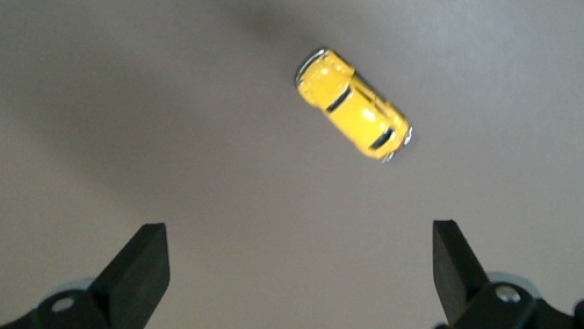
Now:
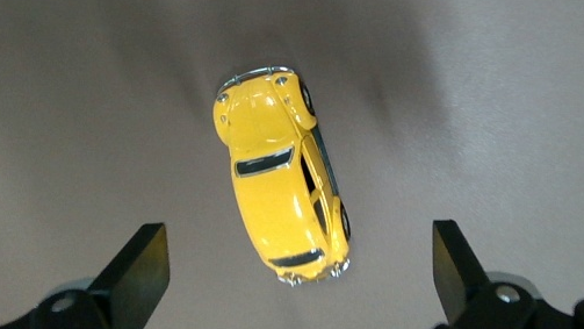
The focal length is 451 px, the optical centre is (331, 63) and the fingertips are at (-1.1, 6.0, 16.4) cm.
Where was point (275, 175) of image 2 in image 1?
[347, 103]
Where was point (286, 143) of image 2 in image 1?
[344, 85]
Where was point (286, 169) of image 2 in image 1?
[351, 97]
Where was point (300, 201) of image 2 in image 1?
[367, 109]
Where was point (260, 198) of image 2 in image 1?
[345, 118]
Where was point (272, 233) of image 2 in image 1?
[361, 133]
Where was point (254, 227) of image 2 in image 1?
[351, 135]
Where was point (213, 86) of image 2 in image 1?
[289, 78]
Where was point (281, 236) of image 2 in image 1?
[367, 132]
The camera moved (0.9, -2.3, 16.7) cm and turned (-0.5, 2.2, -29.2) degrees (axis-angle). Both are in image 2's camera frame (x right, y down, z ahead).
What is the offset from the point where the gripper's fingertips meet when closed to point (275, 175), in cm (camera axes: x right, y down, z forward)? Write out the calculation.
In image 1: (347, 103)
Lens distortion: small
Corrected for the turn = (347, 103) rotated by (0.5, -2.2, 29.2) degrees = (310, 98)
Parallax in y = 98 − 175 = -77 px
Pixels from centre = 98 − 63 = 35 px
Depth = (focal length × move down − pixels from centre × move ahead) / parallax = (451 × (-2.3) − 35 × 16.7) / (-77) = (-1037.3 − 584.5) / (-77) = -1621.8 / (-77) = 21.1 cm
Right of the camera = (x − centre x) × depth / focal length = (275 − 331) × 21.1 / 451 = -2.6 cm
Down from the camera = (y − centre y) × depth / focal length = (175 − 63) × 21.1 / 451 = 5.2 cm
From the fingertips = (right, down, depth) − fingertips = (-2.6, 5.2, 21.1) − (-1.1, 6.0, 16.4) = (-1.5, -0.8, 4.7) cm
Is that point where the fingertips would close? no
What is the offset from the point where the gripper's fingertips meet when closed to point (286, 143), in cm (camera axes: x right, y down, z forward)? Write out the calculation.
In image 1: (344, 85)
Lens distortion: small
Corrected for the turn = (344, 85) rotated by (0.5, -2.2, 29.2) degrees = (316, 80)
Parallax in y = 80 − 143 = -63 px
Pixels from centre = 80 − 63 = 17 px
Depth = (focal length × move down − pixels from centre × move ahead) / parallax = (451 × (-2.3) − 17 × 16.7) / (-63) = (-1037.3 − 283.9) / (-63) = -1321.2 / (-63) = 21.0 cm
Right of the camera = (x − centre x) × depth / focal length = (286 − 331) × 21.0 / 451 = -2.1 cm
Down from the camera = (y − centre y) × depth / focal length = (143 − 63) × 21.0 / 451 = 3.7 cm
From the fingertips = (right, down, depth) − fingertips = (-2.1, 3.7, 21.0) − (-1.1, 6.0, 16.4) = (-1.0, -2.3, 4.6) cm
Is that point where the fingertips would close? no
